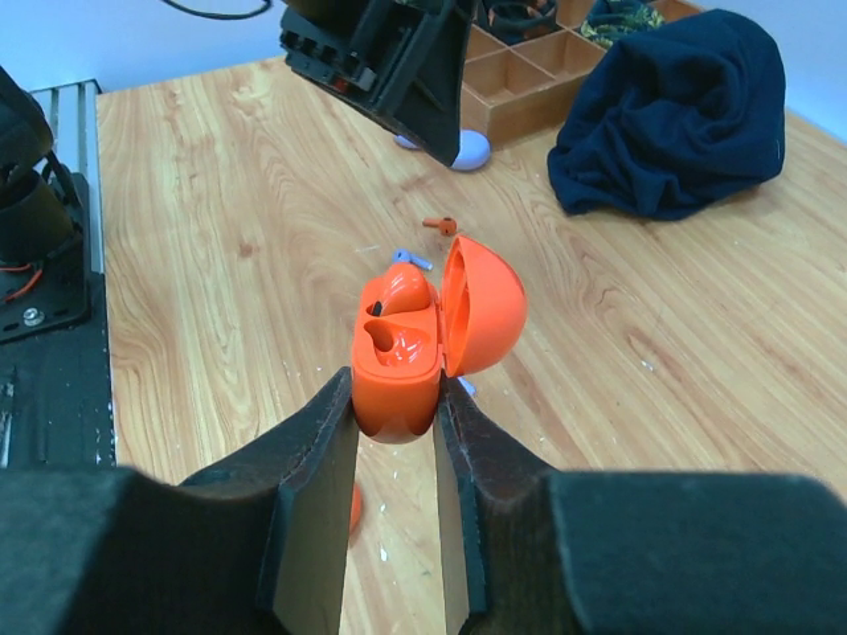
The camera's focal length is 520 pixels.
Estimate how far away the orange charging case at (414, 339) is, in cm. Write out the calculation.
Physical size ≈ 4.6 cm
Endpoints: (352, 400), (500, 257)
Apparent size = √((500 − 352)² + (400 − 257)²) = 206 px
Depth = focal length × physical size / apparent size = 520 × 4.6 / 206 = 11.6 cm
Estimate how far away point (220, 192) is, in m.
0.493
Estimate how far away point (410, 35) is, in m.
0.241
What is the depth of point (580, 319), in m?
0.387
